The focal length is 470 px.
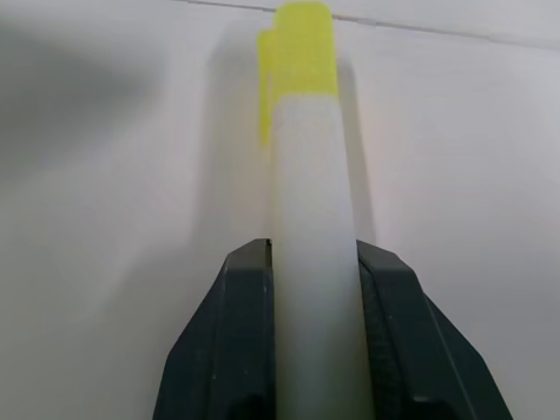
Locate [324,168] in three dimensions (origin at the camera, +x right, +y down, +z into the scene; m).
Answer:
(0.008, -0.008, 0.089)

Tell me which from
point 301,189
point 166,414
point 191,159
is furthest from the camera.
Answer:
point 191,159

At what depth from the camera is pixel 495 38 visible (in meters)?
0.16

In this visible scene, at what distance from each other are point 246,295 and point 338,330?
15mm

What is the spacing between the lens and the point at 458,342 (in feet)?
0.21

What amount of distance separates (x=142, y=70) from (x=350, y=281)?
10.0cm

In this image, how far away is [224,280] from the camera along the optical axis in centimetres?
7.5

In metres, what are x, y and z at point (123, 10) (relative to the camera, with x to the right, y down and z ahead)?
(-0.054, -0.069, 0.160)

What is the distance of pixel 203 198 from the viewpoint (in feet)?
0.36

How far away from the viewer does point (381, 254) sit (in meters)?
0.08

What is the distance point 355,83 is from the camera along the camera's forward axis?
142 millimetres

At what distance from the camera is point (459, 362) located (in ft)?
0.20

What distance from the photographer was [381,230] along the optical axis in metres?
0.11

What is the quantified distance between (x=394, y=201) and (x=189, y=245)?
0.05 meters

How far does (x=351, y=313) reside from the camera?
0.07m

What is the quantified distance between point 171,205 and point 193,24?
0.08 meters

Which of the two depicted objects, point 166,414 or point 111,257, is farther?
point 111,257

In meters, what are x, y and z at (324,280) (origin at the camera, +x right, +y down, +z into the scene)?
(0.007, 0.011, 0.075)

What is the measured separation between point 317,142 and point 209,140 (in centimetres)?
4.0

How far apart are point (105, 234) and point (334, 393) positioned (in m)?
0.06

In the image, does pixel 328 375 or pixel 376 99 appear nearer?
pixel 328 375

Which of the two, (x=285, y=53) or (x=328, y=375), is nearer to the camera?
(x=328, y=375)

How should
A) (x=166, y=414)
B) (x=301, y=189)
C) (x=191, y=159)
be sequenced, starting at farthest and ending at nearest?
1. (x=191, y=159)
2. (x=301, y=189)
3. (x=166, y=414)
